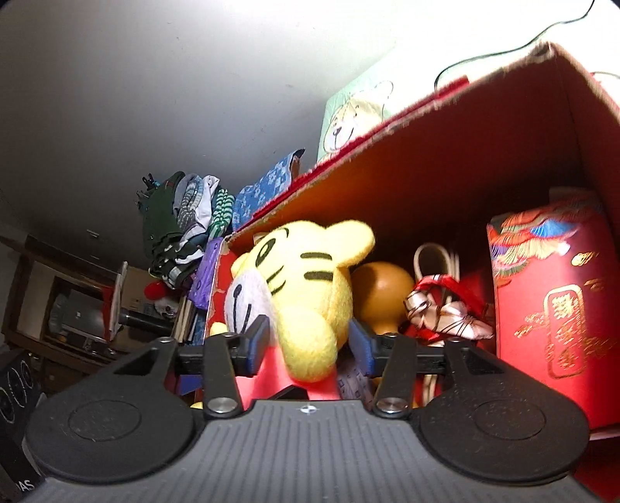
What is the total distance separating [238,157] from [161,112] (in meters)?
0.248

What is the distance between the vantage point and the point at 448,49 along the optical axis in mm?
300

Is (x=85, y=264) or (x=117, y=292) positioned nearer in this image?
(x=117, y=292)

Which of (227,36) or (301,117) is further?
(301,117)

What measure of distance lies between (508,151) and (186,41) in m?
0.581

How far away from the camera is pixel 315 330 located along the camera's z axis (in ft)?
0.460

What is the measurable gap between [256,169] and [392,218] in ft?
2.137

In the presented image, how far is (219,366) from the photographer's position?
74 mm

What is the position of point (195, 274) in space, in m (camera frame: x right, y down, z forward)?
(-0.281, 0.058, 0.668)

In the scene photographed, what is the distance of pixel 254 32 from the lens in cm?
41.0

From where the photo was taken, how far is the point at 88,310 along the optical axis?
2955mm

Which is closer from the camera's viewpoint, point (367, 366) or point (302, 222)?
point (367, 366)

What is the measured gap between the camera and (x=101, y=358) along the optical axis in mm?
2875

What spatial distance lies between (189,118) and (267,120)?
201 mm

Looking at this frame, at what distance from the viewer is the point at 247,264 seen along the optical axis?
0.200 meters

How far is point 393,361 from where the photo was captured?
78 mm

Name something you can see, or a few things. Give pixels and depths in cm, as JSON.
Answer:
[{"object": "gourd", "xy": [382, 294], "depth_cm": 20.2}]

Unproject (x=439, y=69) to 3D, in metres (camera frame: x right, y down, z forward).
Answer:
(0.175, -0.245, 0.305)
